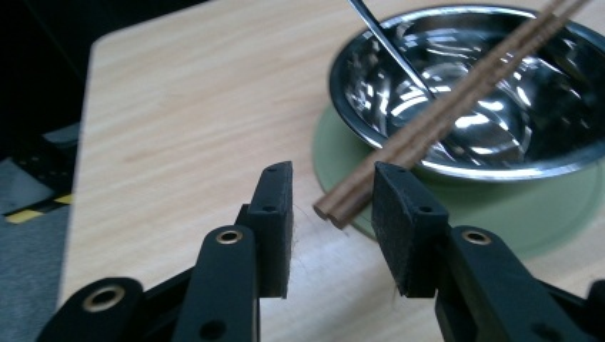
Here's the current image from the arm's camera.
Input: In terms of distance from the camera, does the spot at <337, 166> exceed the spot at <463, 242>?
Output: yes
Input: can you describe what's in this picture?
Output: a black gripper is near a pair of brown wooden sticks resting across a shiny metal bowl on a green plate, with a thin metal utensil in the bowl.
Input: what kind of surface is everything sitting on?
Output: a light wood-look tabletop
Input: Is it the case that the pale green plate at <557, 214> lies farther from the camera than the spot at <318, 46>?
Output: no
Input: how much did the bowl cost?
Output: can't tell from the photo
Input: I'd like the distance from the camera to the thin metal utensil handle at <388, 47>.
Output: about 0.184m
